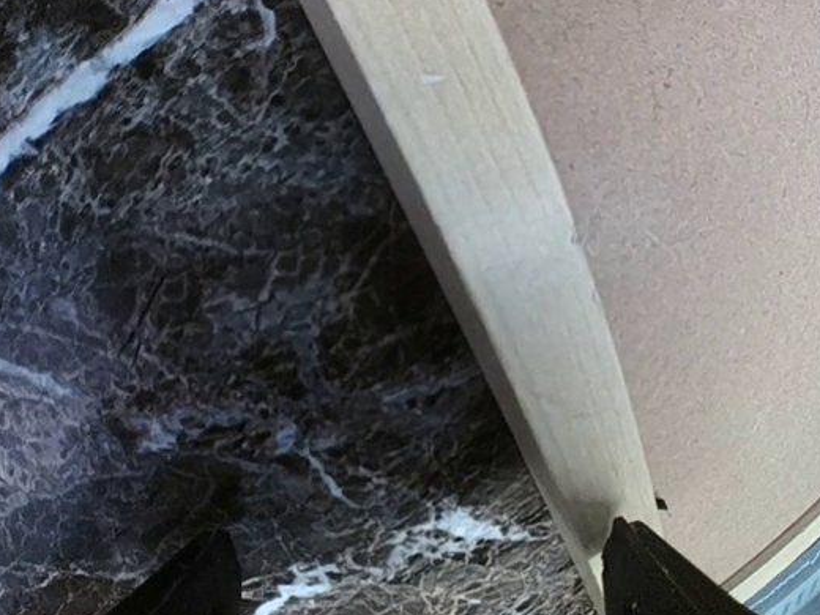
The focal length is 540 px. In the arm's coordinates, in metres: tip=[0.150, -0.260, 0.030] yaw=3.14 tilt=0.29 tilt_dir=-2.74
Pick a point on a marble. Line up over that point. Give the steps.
Marble: pixel (188, 325)
Where the gripper would land: (397, 494)
Gap right in the image: about -0.036 m
Gap up in the image: about 0.045 m
Image right, in the arm's axes = (cos(yaw), sin(yaw)) = (cos(3.14), sin(3.14)) = (-1.000, 0.002)
Image up, in the arm's axes = (-sin(yaw), cos(yaw)) = (-0.002, -1.000)
Move = gap right * image right + gap up * image up = -0.036 * (-1.000, 0.002) + 0.045 * (-0.002, -1.000) = (0.036, -0.045) m
Target = tip + move = (0.150, -0.260) + (0.036, -0.045) = (0.186, -0.305) m
Length of the move = sqrt(0.036^2 + (-0.045)^2) = 0.058 m
Lined up before moving (within 0.02 m)? 0.058 >= 0.02, so no
